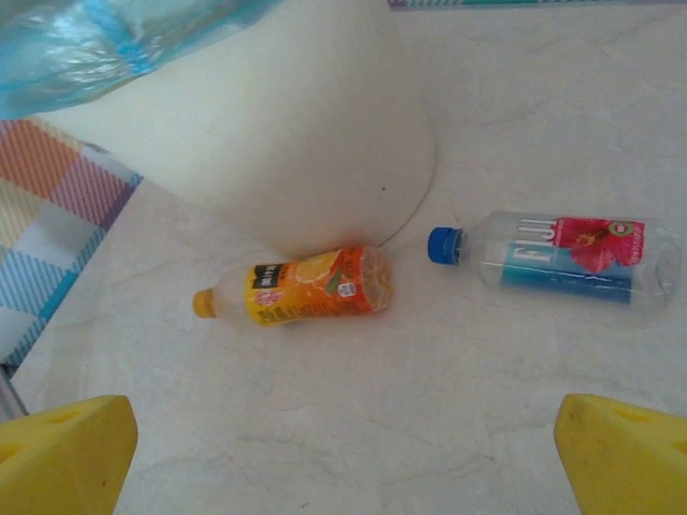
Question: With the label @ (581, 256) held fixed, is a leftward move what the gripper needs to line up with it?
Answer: no

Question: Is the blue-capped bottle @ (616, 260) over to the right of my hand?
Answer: yes

